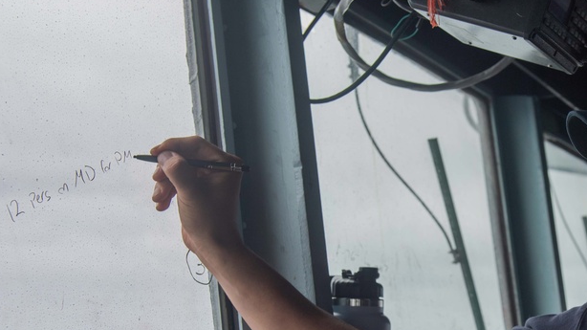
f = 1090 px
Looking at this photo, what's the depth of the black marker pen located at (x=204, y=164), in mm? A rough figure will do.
around 1060 millimeters
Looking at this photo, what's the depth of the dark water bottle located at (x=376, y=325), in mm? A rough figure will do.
around 1308 millimeters
